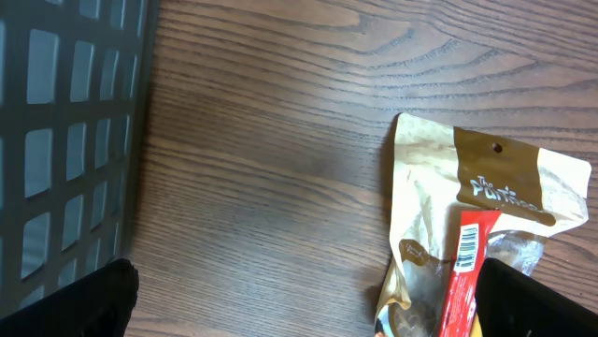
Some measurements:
Nudging the grey basket @ (76, 42) so it sits nearer the image's vertical centre line means moving it which way, right or left?
A. right
B. left
A. right
If the robot turned its wrist camera as little as possible so that the packet @ (465, 169) just slipped out of view, would it turn right or left?
A. left
B. right
A. left
For 'the gripper does not have the packet @ (465, 169) on its ___ side' to be accurate in the camera view, which word goes in the blank, right or left?
A. right
B. left
B. left
